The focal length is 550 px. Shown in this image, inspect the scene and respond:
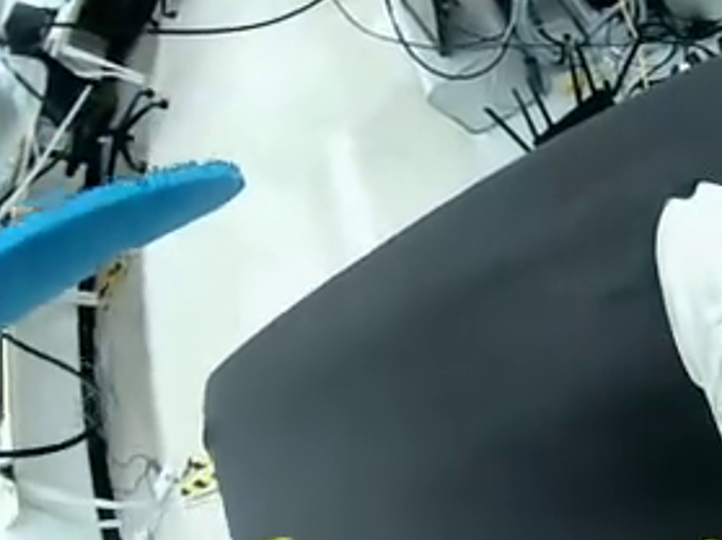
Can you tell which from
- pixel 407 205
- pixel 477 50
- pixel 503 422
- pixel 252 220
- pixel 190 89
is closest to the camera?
pixel 503 422

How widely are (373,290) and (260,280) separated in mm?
1497

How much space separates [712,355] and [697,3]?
3.227ft

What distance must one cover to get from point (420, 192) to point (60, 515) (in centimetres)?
251.1

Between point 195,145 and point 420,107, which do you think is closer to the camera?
point 420,107

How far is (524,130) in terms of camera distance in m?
1.133

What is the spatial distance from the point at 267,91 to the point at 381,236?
104.1cm

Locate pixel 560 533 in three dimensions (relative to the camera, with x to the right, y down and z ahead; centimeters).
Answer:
(13.5, 18.5, 33.2)

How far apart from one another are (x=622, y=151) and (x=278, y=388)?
41.1cm

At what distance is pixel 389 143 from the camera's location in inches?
64.02

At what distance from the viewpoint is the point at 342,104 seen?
1828mm

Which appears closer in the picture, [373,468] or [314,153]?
[373,468]

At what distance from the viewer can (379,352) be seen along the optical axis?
0.482 meters

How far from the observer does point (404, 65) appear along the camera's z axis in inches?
65.56

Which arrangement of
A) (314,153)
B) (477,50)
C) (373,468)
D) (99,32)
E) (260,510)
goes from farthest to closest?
(99,32), (314,153), (477,50), (260,510), (373,468)

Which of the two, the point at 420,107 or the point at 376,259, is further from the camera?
the point at 420,107

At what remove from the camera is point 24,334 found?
2.783 metres

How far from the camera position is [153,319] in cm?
255.3

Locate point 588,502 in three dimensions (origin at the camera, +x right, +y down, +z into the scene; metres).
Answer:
(0.152, 0.158, 0.323)

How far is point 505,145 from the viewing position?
1.225 meters

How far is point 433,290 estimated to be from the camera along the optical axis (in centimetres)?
45.3

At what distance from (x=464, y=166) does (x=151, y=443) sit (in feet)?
6.452

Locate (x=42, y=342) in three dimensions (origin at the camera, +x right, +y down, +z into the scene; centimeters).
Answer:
(-194.4, 33.1, 286.4)
